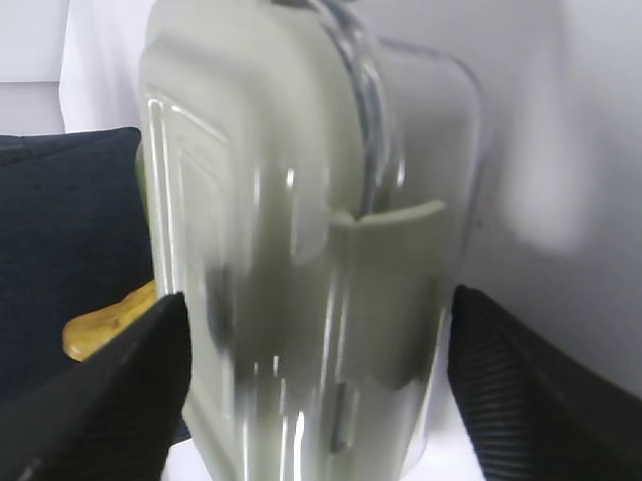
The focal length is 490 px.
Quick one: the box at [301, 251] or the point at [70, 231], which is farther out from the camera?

the point at [70, 231]

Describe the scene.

A pale, rounded plastic container fills the middle of the view, with two dark gripper fingers in the foreground. A black object and part of something yellow-orange are on the left. The surface on the right is plain and whitish.

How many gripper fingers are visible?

Two dark gripper fingers are visible.

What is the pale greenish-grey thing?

It looks like a plastic container with rounded corners.

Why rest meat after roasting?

Resting helps the meat hold on to its juices when it is cut.

